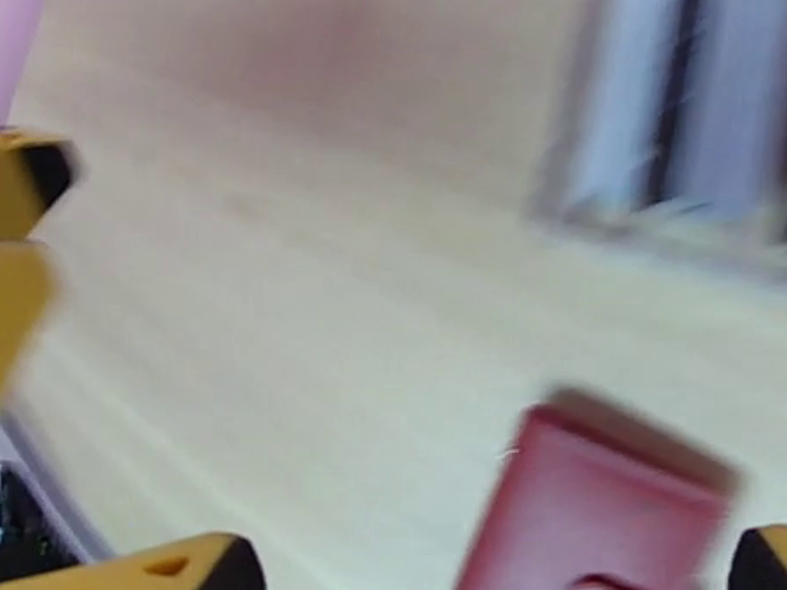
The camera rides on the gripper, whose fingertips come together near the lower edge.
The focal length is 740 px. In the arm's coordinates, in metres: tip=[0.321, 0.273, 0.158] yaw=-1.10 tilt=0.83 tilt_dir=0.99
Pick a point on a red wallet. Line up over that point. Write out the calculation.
Red wallet: pixel (582, 569)
Where the gripper would land: (719, 450)
Error right in the picture: about -0.042 m
Error up in the picture: about -0.038 m
Picture right, in the arm's axes = (cos(yaw), sin(yaw)) = (cos(-1.10), sin(-1.10)) = (0.454, -0.891)
Picture up, in the arm's axes = (-sin(yaw), cos(yaw)) = (0.891, 0.454)
Move = error right * picture right + error up * picture up = -0.042 * (0.454, -0.891) + (-0.038) * (0.891, 0.454) = (-0.053, 0.020) m
Target = tip + move = (0.321, 0.273) + (-0.053, 0.020) = (0.268, 0.293) m
Distance to move = sqrt((-0.053)^2 + 0.020^2) = 0.057 m
Lined up already (within 0.02 m)? 0.057 >= 0.02, so no
